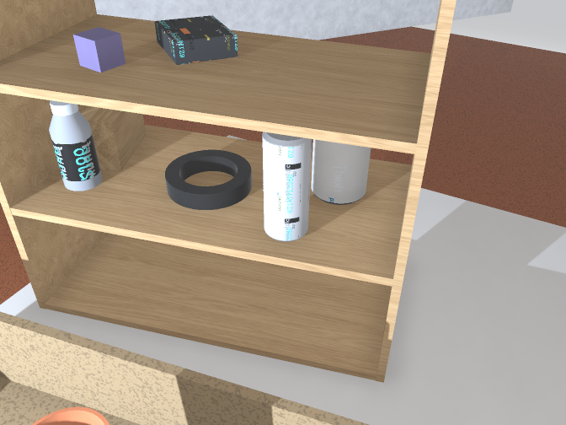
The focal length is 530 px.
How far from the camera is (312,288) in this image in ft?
2.62

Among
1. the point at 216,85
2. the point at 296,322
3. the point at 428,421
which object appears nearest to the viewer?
the point at 216,85

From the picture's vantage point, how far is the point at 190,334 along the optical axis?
0.73m

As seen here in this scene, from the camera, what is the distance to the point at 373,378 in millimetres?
674

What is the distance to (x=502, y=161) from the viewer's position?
2.60 m

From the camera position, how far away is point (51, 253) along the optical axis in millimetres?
769

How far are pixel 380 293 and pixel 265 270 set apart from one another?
0.18m

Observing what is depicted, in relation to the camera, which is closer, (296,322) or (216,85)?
(216,85)

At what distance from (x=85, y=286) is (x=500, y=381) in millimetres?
601

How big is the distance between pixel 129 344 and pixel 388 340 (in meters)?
0.35

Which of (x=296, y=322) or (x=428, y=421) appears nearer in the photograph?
(x=428, y=421)

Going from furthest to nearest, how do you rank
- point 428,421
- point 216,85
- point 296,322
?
point 296,322 > point 428,421 > point 216,85

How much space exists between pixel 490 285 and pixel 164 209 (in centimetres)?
51.3

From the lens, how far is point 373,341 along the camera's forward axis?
71.3 centimetres

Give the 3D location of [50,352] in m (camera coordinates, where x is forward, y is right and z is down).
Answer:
(0.601, -0.256, 0.154)

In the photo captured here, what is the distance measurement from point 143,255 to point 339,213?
1.166 feet

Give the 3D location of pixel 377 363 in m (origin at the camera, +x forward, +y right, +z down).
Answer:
(0.685, 0.124, 0.197)

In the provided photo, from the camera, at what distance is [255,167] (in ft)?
2.49

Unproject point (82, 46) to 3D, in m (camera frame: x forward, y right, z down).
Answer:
(0.593, -0.218, -0.181)

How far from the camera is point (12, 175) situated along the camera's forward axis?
67.0cm

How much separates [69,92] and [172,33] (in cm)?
14.5

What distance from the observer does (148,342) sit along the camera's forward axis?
0.73m
